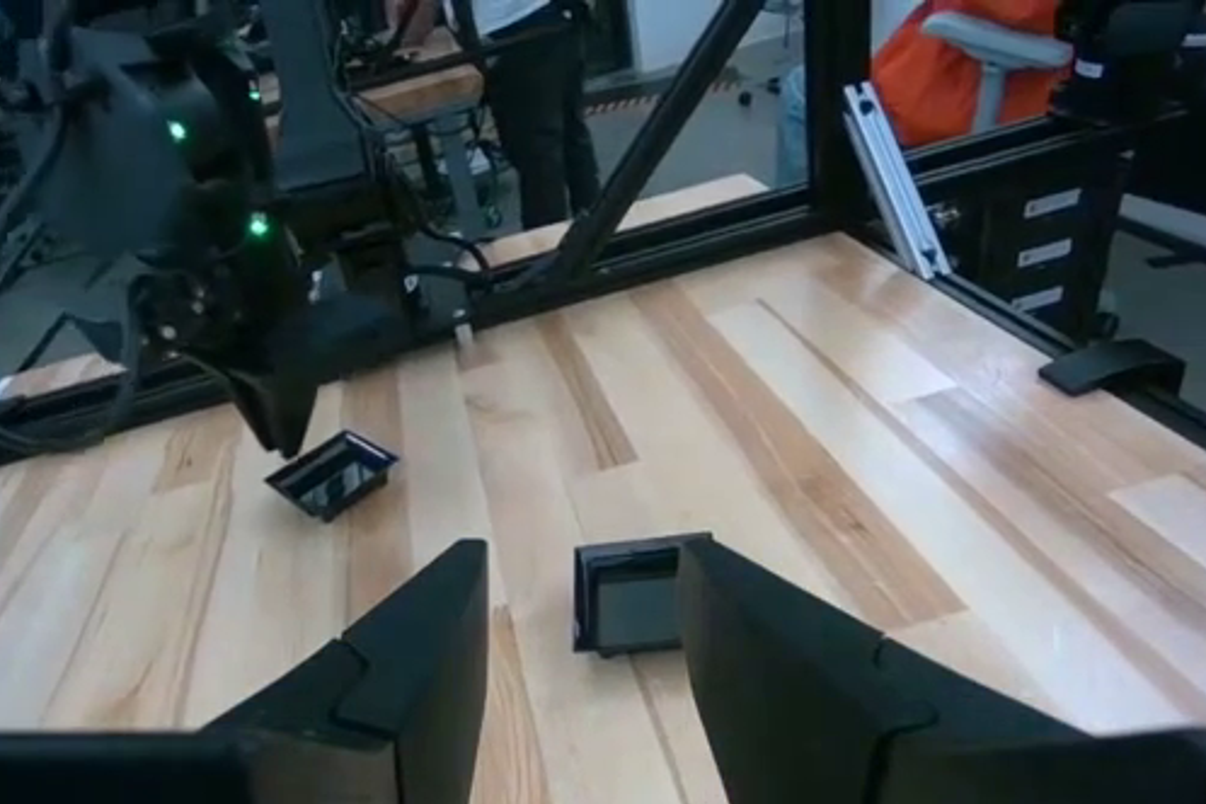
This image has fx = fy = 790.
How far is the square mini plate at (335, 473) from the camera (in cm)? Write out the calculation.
Real size ≈ 5.7 cm
Edges: (295, 502), (375, 446)
Size in the image = √((375 − 295)² + (502 − 446)²) = 98 px
Depth = focal length × real size / size in the image = 790 × 5.7 / 98 = 45.9 cm
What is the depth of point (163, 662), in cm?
38.9
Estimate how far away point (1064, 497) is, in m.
0.342
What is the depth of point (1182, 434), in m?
0.356
